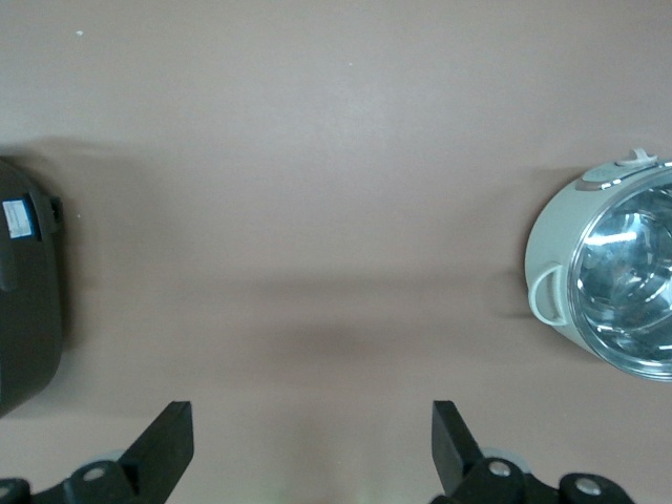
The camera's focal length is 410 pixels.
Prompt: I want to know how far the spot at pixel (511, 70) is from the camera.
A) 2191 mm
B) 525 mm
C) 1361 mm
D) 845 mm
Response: B)

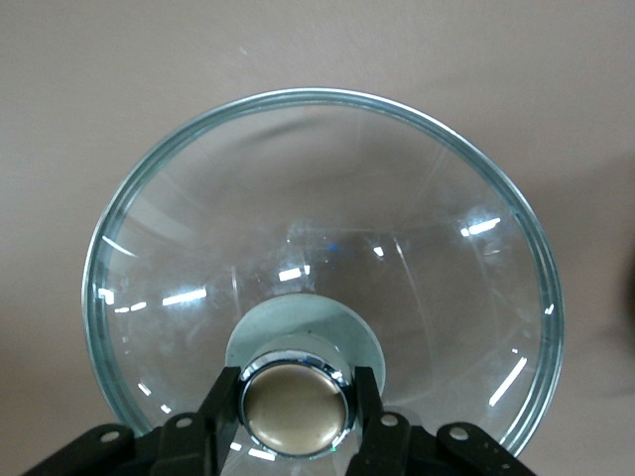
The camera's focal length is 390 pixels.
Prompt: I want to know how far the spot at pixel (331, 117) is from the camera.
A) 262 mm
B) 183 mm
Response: A)

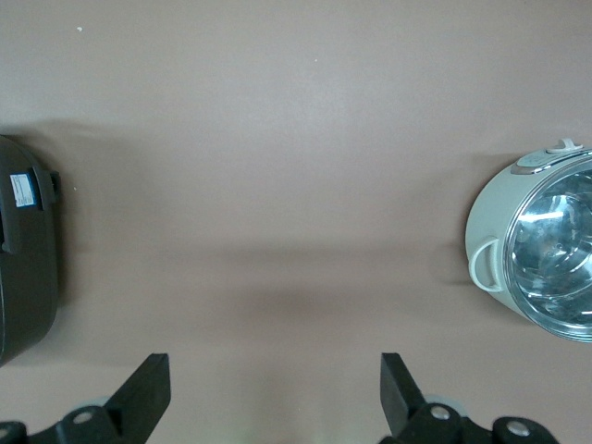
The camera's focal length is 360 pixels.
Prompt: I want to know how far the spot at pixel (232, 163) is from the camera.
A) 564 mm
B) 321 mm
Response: A)

